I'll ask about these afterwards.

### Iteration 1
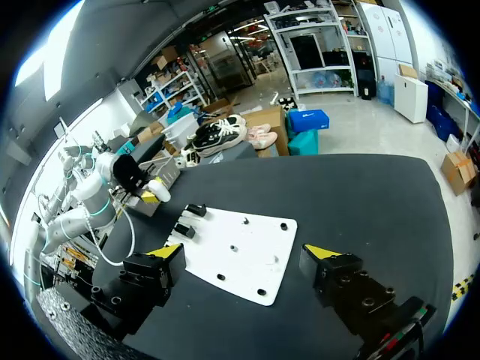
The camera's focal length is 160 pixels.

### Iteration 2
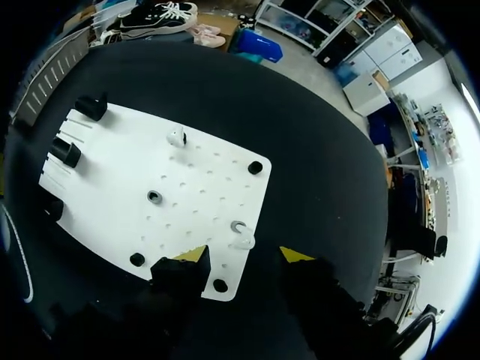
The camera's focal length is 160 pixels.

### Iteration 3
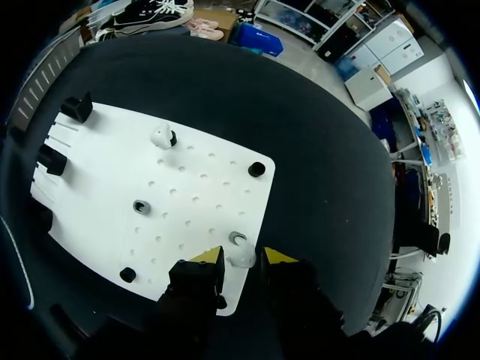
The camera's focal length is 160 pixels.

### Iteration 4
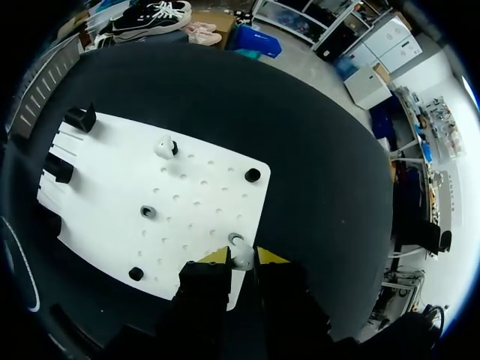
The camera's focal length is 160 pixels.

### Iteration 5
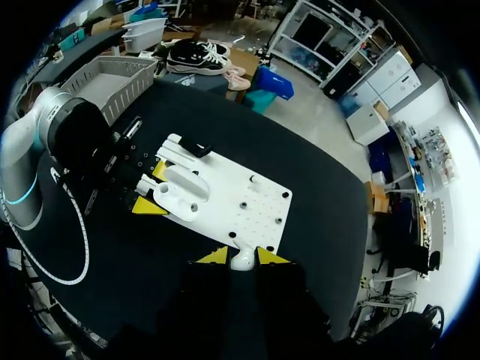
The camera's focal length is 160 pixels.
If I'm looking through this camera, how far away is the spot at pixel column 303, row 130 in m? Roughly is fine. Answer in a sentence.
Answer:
Looking through the camera, the spot at pixel column 303, row 130 is about 1.6m away.
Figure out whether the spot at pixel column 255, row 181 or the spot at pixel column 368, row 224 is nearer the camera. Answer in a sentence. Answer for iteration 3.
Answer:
Of the spot at pixel column 368, row 224 and the spot at pixel column 255, row 181, the camera is closer to the spot at pixel column 255, row 181.
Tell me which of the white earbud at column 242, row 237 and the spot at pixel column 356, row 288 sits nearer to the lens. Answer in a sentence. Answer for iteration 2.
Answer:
Between the white earbud at column 242, row 237 and the spot at pixel column 356, row 288, the lens is nearest to the white earbud at column 242, row 237.
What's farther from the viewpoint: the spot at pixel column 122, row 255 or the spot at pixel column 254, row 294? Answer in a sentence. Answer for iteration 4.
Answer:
Checking the spot at pixel column 122, row 255 against the spot at pixel column 254, row 294, the farther from the camera turns out to be the spot at pixel column 254, row 294.
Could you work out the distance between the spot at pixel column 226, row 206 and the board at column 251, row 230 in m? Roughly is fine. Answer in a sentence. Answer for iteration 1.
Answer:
Going straight from the spot at pixel column 226, row 206 to the board at column 251, row 230 covers 0.1m.
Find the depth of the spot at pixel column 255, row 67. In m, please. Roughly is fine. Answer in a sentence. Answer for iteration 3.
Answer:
The photo places the spot at pixel column 255, row 67 at a depth of 0.2m.
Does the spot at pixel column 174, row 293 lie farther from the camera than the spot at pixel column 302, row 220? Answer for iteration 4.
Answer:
no
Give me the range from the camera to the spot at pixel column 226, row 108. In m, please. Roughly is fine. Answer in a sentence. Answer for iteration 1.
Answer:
The camera sees the spot at pixel column 226, row 108 at a depth of 2.6m.
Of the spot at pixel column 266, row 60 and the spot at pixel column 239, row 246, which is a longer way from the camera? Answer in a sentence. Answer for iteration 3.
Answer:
Of the pair the spot at pixel column 266, row 60 and the spot at pixel column 239, row 246, the one farther out is the spot at pixel column 266, row 60.
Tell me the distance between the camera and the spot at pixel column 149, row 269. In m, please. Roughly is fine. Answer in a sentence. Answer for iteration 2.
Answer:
The depth at the spot at pixel column 149, row 269 is 0.1m.
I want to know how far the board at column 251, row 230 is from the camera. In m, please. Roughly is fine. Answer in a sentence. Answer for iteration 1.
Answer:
Seen from the camera, the board at column 251, row 230 lies at a depth of 0.3m.
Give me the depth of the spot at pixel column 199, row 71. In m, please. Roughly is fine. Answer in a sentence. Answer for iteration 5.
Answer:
The distance from the camera to the spot at pixel column 199, row 71 is 0.5m.
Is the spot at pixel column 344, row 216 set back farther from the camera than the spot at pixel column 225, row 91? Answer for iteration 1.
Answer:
no
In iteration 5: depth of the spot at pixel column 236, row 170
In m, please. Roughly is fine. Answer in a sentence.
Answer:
From where the picture was taken, the spot at pixel column 236, row 170 is about 0.3m away.
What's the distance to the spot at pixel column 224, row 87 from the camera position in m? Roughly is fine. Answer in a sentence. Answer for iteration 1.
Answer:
The spot at pixel column 224, row 87 sits 3.7m from the camera.
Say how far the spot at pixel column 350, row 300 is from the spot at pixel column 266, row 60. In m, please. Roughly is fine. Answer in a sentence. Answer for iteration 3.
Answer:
The spot at pixel column 350, row 300 and the spot at pixel column 266, row 60 are 0.4m apart.
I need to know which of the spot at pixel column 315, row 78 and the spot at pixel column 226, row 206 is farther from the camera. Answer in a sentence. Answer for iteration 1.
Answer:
Of the spot at pixel column 315, row 78 and the spot at pixel column 226, row 206, the one sitting further away is the spot at pixel column 315, row 78.
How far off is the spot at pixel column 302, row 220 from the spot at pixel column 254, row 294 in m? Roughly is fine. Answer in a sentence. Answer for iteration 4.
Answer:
The distance separating the spot at pixel column 254, row 294 and the spot at pixel column 302, row 220 is roughly 0.1m.
